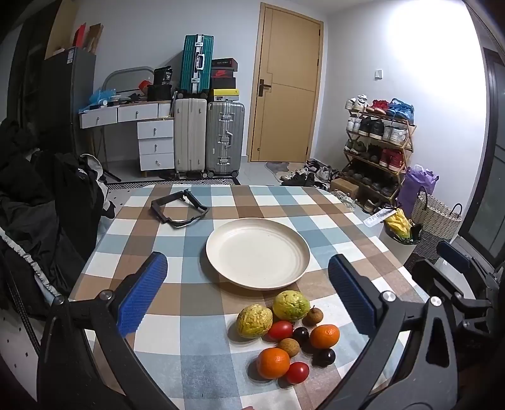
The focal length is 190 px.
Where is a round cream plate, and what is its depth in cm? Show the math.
Position in the image: (221, 249)
Endpoints: (206, 241), (308, 267)
Size in the image = √((308 − 206)² + (267 − 241)²) = 105 px
Physical size ≈ 22.7 cm
Distance from the camera = focal length × physical size ÷ size in the image = 190 × 22.7 ÷ 105 = 41.1 cm
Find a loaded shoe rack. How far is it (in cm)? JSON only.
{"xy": [379, 148], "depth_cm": 156.8}
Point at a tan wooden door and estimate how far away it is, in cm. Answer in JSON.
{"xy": [286, 82], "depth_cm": 239.2}
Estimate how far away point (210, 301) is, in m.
0.306
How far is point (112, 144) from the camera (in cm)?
195.9
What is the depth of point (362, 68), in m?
1.762
